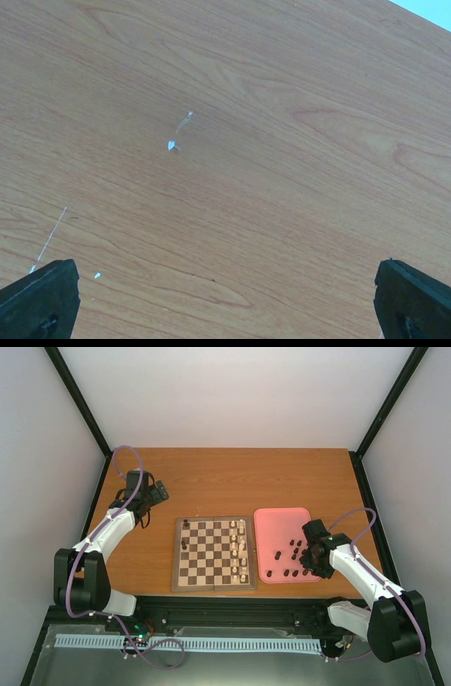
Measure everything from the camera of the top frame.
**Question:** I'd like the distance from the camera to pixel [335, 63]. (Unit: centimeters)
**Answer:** 33.4 centimeters

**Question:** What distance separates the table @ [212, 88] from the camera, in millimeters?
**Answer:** 287 millimeters

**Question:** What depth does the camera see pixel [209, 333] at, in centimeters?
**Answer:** 21.9 centimeters

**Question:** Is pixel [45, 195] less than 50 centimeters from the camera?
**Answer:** yes

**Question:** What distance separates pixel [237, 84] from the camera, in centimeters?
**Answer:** 29.5 centimeters

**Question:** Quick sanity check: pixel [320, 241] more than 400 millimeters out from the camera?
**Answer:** no

